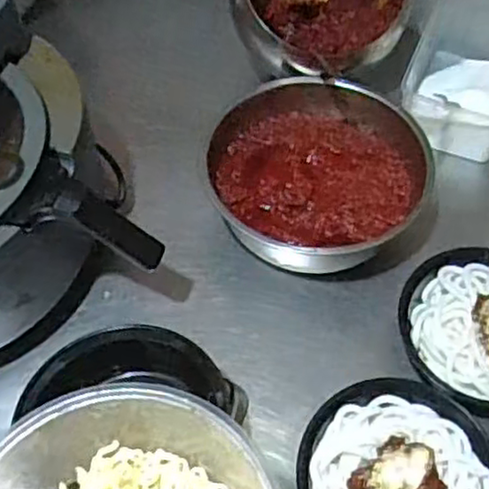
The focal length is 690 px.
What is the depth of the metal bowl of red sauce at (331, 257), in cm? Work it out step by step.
Edge pixels: (204, 166), (434, 166)
Actual size ≈ 25.6 cm
Size in the image = 434 - 204 = 230 px
Distance = focal length × actual size / size in the image = 690 × 25.6 / 230 = 76.8 cm
